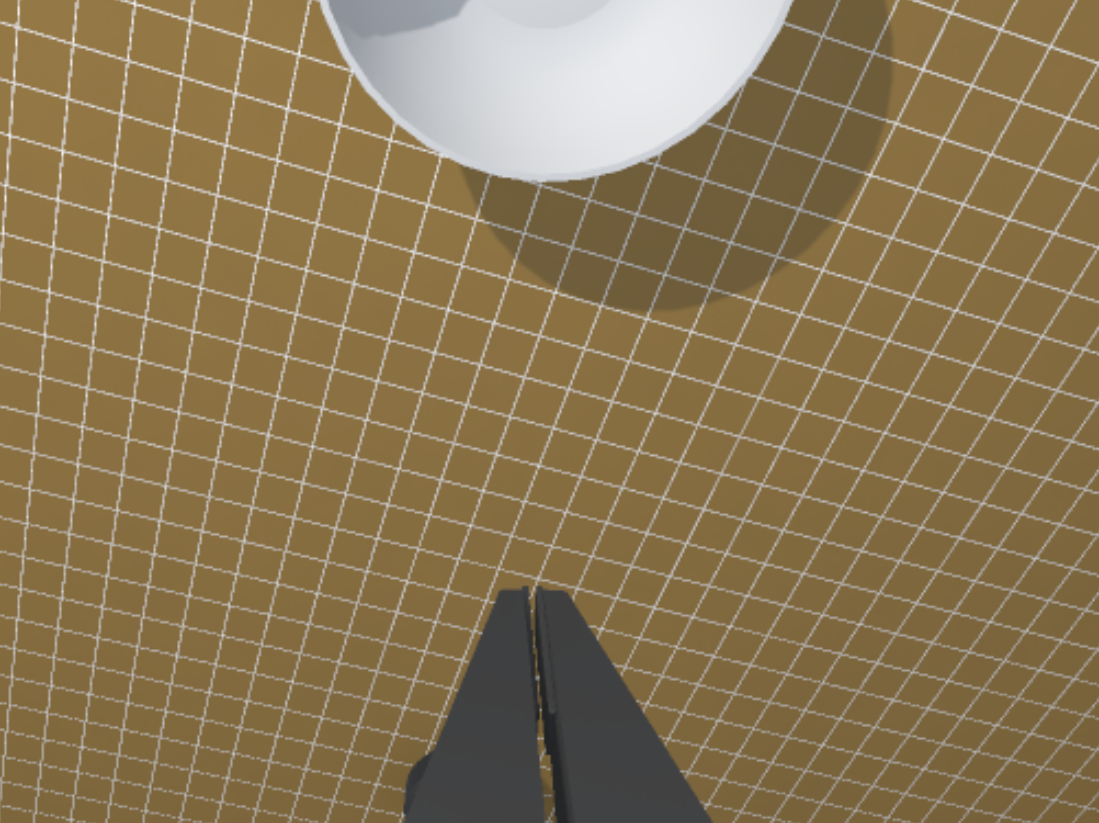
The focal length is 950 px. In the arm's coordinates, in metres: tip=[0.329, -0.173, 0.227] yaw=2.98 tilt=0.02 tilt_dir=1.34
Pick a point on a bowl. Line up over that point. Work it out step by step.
Bowl: pixel (556, 14)
Going straight down, the gripper lands at: (493, 150)
Error right in the image ≈ 0.026 m
Error up in the image ≈ 0.048 m
Image right, in the arm's axes = (cos(yaw), sin(yaw)) = (cos(2.98), sin(2.98)) = (-0.987, 0.161)
Image up, in the arm's axes = (-sin(yaw), cos(yaw)) = (-0.161, -0.987)
Move = error right × image right + error up × image up = 0.026 × (-0.987, 0.161) + 0.048 × (-0.161, -0.987) = (-0.033, -0.043) m
Goal = tip + move = (0.329, -0.173) + (-0.033, -0.043) = (0.296, -0.216) m
Distance to move = √((-0.033)² + (-0.043)²) = 0.054 m
Lined up before the move (within 0.02 m)? 0.054 ≥ 0.02, so no
